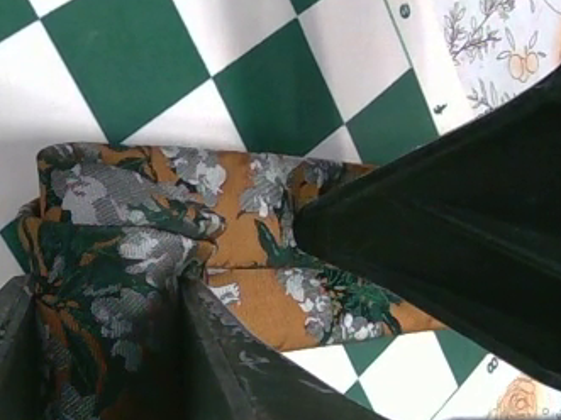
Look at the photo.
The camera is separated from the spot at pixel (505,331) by 18.1 cm.
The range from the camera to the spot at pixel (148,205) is 12.7 cm.
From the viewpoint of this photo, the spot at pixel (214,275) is 19.8 cm away.
